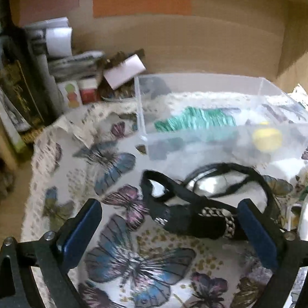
[request] The yellow ball at (265, 139) and the green knit cloth at (194, 118): which of them is farther from the lens?
[reply] green knit cloth
[request] Work out how far point (229, 225) is from the camera's viewpoint. (in millimetres) Digits only.
[reply] 100
[request] Range to point (47, 209) in millimetres? Digits only.
[reply] 158
[request] I want to know how far point (278, 141) is from the camera. (in millimetres) Digits only.
[reply] 171
[request] So how far away from us is point (230, 228) in this picture in millimetres? Digits only.
[reply] 100
